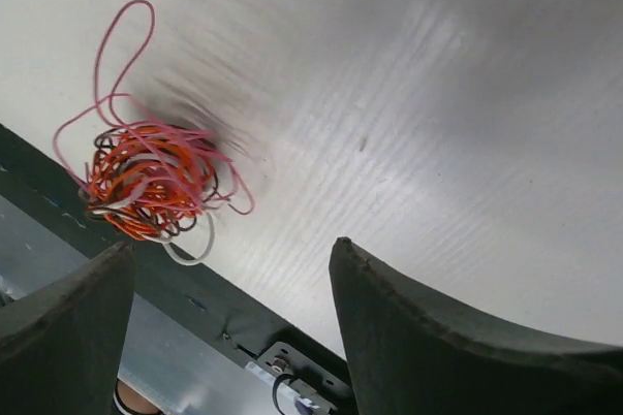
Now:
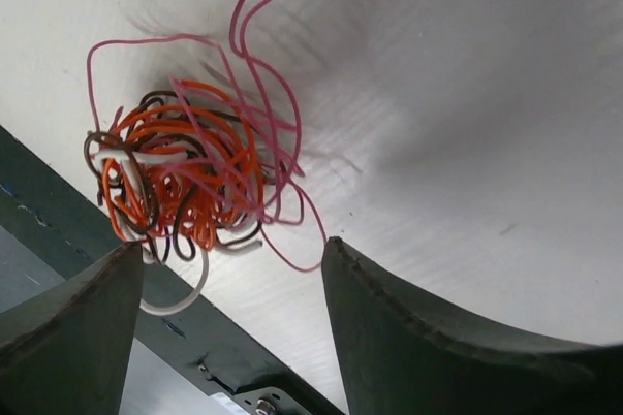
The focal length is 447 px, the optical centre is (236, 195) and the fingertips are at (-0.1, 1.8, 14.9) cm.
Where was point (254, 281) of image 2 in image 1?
[234, 239]
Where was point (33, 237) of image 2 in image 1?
[79, 240]
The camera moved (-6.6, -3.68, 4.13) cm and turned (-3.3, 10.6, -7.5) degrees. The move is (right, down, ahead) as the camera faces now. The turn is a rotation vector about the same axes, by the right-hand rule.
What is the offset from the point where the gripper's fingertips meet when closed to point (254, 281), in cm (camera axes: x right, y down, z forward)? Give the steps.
In image 1: (234, 239)
Lens distortion: small
Corrected for the turn = (234, 239) rotated by (3.3, -10.6, 7.5) degrees = (146, 208)
Shift in x = 146 - 254 = -108 px
Pixels from centre = 146 - 236 = -90 px
Depth = (focal length * move right - pixels from centre * move ahead) / shift = (447 * (-6.6) - (-90) * 4.13) / (-108) = (-2950.2 - (-371.7)) / (-108) = -2578.5 / (-108) = 23.9 cm
Right of the camera = (x - centre x) * depth / focal length = (254 - 236) * 23.9 / 447 = 1.0 cm
Down from the camera = (y - centre y) * depth / focal length = (281 - 195) * 23.9 / 447 = 4.6 cm
Offset = (right, down, depth) - fingertips = (1.0, 4.6, 23.9) - (-0.1, 1.8, 14.9) = (1.1, 2.8, 9.0) cm
Between the fingers? no
